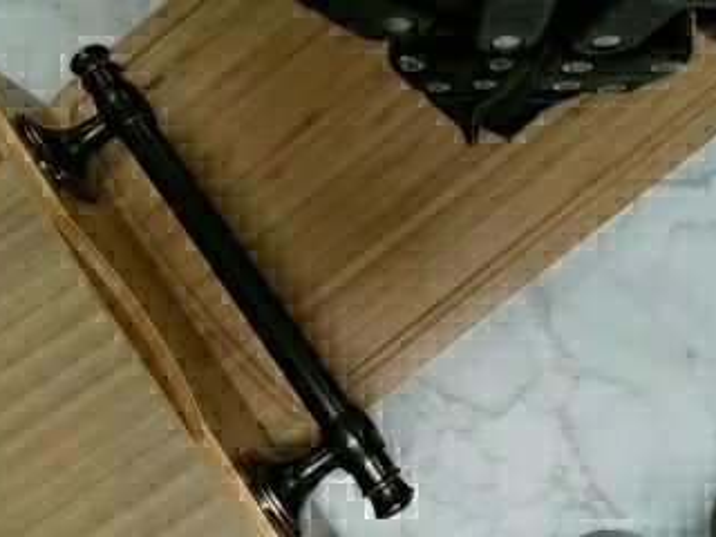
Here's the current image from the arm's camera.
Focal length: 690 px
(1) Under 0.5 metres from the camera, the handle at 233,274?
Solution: yes
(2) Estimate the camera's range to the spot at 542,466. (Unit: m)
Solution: The distance between the lens and the spot at 542,466 is 0.425 metres.
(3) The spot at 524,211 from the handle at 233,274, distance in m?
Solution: Between the spot at 524,211 and the handle at 233,274, the distance is 0.183 metres.
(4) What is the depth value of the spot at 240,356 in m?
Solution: From where the picture was taken, the spot at 240,356 is about 0.433 metres away.
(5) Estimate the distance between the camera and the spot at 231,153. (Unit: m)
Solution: From the look of it, the spot at 231,153 is 0.448 metres from the camera.
